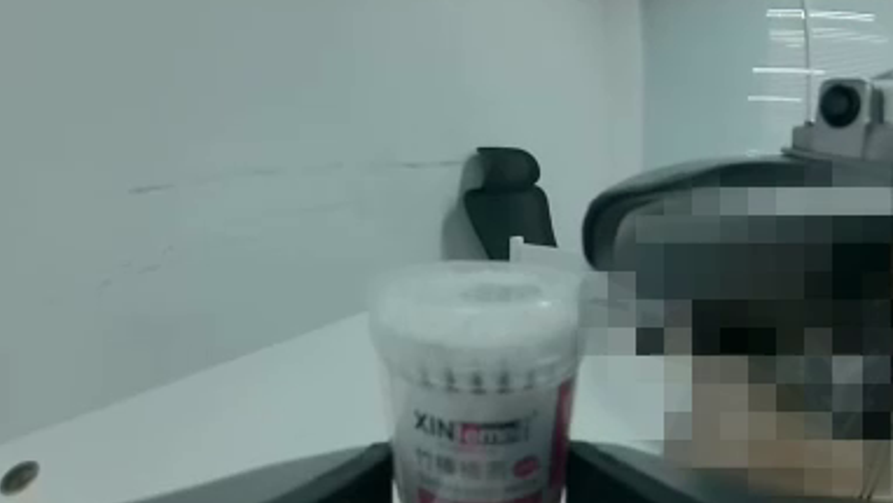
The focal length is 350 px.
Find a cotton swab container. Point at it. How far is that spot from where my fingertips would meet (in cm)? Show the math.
Where the fingertips would meet: pixel (508, 435), depth ≈ 11.0 cm
Cotton swab container: pixel (478, 342), depth ≈ 7.5 cm
Forward = object depth - fingertip depth = 7.5 - 11.0 = -3.5 cm
Right of the fingertips ≈ -0.9 cm
Down from the fingertips ≈ -3.8 cm
Total distance = sqrt(forward^2 + right^2 + down^2) = sqrt((-3.5)^2 + (-0.9)^2 + (-3.8)^2) = 5.2 cm
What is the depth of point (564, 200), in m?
1.932
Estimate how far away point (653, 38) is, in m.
2.056
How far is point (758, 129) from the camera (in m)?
1.844
